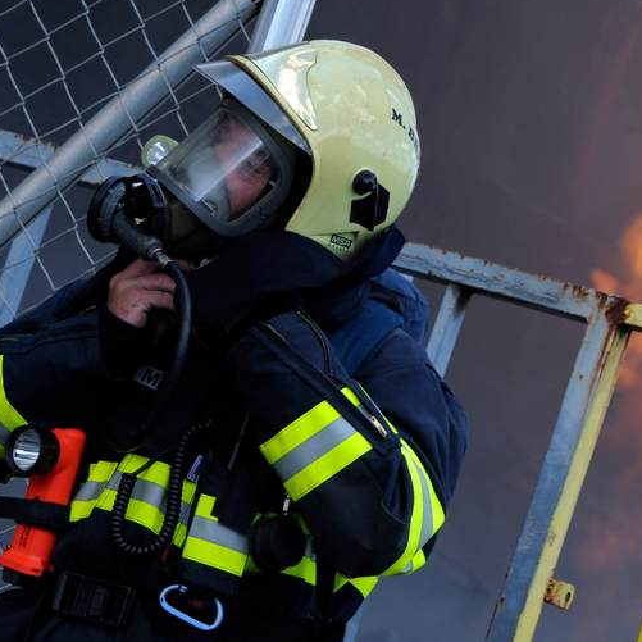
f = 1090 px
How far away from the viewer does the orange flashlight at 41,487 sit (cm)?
approx. 128.9 cm
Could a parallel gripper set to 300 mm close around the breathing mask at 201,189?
yes
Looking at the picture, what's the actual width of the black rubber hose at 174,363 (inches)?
approx. 0.6 in
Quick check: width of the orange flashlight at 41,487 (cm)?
approx. 7.8 cm
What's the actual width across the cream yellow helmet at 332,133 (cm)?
approx. 25.9 cm
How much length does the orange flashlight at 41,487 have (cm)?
approx. 17.2 cm
